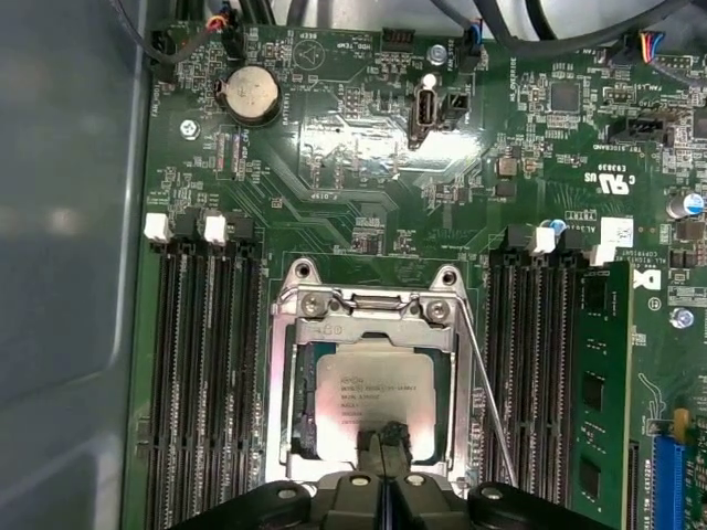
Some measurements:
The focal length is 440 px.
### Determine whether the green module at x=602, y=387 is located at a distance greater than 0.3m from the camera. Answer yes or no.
no

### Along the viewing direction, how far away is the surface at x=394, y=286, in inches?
The surface at x=394, y=286 sits about 6.6in away.

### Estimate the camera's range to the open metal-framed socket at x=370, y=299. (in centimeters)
Roughly 16.2cm.

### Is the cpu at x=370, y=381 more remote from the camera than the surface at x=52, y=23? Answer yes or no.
yes

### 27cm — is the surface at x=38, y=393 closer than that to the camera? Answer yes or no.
yes

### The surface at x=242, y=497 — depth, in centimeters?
Roughly 9.2cm from the viewpoint.

